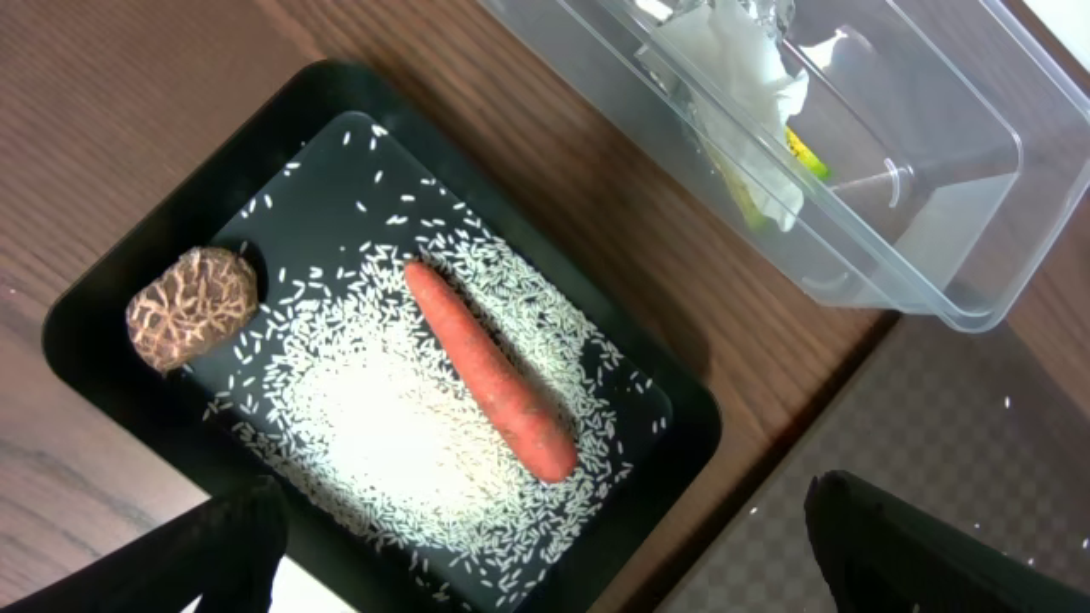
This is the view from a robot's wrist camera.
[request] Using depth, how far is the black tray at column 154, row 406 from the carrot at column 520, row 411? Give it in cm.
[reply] 17.7 centimeters
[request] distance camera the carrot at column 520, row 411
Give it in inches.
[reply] 10.9 inches.
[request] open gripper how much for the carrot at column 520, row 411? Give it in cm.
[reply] Somewhere near 2.4 centimeters.
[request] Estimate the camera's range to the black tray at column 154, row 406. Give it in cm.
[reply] Approximately 26.4 centimeters.
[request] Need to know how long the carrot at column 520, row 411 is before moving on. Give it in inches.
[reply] Roughly 5.3 inches.
